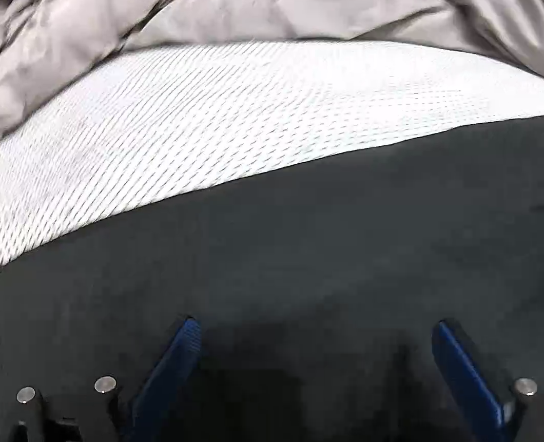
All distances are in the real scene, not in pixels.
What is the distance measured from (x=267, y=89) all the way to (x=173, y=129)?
0.098m

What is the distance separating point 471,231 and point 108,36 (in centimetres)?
45.8

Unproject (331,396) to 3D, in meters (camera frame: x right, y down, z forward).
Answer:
(0.024, 0.075, 0.116)

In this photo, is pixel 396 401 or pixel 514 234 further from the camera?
pixel 514 234

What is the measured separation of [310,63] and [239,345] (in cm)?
30.4

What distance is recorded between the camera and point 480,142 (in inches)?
8.05

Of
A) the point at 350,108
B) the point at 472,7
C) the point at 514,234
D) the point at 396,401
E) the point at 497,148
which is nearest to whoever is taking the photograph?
the point at 396,401

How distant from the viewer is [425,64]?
0.330 metres

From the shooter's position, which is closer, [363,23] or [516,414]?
[516,414]

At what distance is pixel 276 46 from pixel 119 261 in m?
0.317

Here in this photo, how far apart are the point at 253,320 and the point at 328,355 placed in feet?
0.124

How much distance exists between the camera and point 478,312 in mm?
130

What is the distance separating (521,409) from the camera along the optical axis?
0.050 m

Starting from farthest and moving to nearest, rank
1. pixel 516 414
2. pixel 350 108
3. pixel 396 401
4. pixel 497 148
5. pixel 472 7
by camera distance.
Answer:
pixel 472 7, pixel 350 108, pixel 497 148, pixel 396 401, pixel 516 414

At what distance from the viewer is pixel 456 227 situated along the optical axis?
6.41 inches

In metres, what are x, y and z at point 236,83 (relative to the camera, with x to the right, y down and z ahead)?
(-0.039, -0.137, 0.293)

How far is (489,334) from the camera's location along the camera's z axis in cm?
12.2

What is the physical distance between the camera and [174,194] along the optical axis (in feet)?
0.670

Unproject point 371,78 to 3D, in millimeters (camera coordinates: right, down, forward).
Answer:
(102, -154, 299)

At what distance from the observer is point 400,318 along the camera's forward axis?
13.6 centimetres

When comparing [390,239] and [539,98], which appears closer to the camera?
[390,239]

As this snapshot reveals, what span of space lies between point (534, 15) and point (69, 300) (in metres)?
0.656

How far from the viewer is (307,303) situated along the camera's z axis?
14.4 cm
